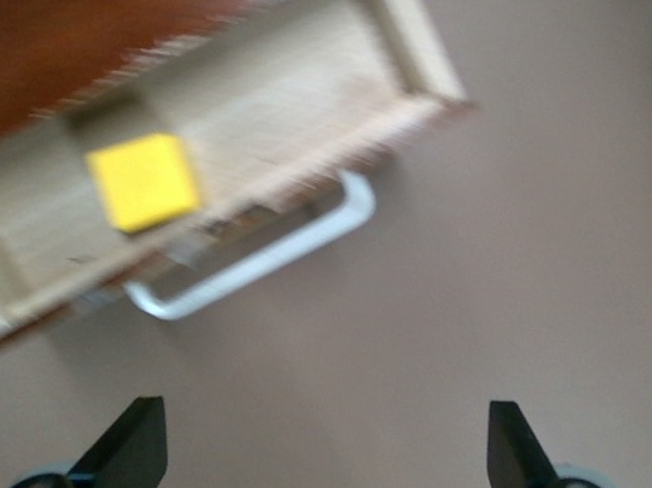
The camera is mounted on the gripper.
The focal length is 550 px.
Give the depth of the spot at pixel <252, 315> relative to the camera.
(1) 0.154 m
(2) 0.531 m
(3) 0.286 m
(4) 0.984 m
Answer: 2
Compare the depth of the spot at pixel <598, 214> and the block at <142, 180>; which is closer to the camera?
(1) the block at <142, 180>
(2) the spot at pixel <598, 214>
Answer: 1
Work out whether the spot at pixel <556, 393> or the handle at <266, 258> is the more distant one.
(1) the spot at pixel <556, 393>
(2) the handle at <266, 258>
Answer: 1
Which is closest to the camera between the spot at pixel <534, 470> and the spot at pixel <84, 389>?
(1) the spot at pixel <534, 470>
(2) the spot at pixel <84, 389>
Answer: 1
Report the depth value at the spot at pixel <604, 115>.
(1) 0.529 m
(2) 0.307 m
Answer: 1
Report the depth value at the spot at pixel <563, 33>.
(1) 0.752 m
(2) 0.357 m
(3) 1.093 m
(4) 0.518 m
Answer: 4
